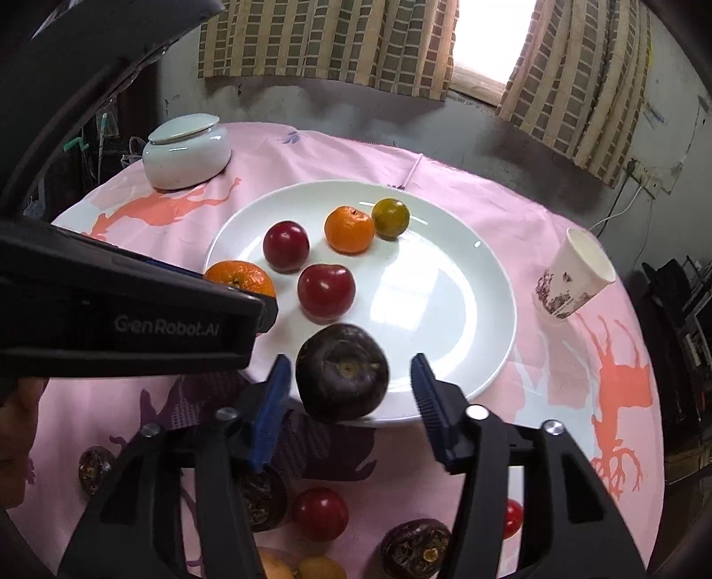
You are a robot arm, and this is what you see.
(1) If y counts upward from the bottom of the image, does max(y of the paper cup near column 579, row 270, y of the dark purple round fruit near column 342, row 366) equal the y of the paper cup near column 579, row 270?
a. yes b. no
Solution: a
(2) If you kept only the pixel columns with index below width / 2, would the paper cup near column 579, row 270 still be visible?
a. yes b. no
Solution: b
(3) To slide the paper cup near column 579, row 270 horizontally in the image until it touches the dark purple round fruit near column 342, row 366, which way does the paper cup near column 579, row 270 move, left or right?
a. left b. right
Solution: a
